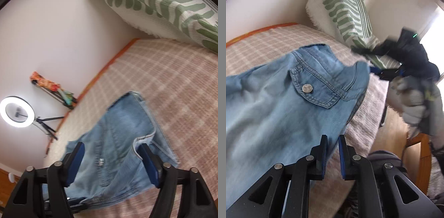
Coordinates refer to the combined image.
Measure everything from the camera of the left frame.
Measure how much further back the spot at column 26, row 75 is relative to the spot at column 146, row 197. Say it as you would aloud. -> three hundred sixteen millimetres
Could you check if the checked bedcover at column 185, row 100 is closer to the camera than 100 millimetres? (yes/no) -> no
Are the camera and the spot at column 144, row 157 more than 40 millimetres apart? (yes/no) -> yes
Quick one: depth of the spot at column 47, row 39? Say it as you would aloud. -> three hundred seventy millimetres
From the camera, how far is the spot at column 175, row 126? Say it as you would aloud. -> one hundred fifty millimetres
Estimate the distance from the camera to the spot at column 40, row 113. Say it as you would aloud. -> six hundred twelve millimetres
